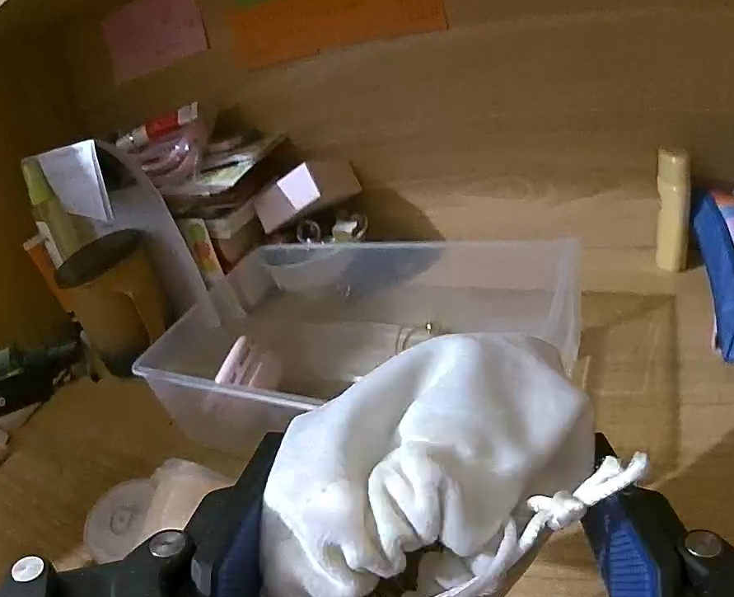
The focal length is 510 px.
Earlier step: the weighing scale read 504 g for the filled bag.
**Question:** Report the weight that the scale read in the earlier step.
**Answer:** 504 g

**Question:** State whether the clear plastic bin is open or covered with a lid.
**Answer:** Open, with no lid on

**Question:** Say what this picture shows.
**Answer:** A gripper holds a white cloth drawstring bag near a clear plastic bin, with a mug, papers and other small items around it.

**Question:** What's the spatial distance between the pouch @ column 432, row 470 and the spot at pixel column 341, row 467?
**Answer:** ~0.6 inches

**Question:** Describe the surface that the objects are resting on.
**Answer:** The objects are resting on a wooden surface with a wooden panel behind it.

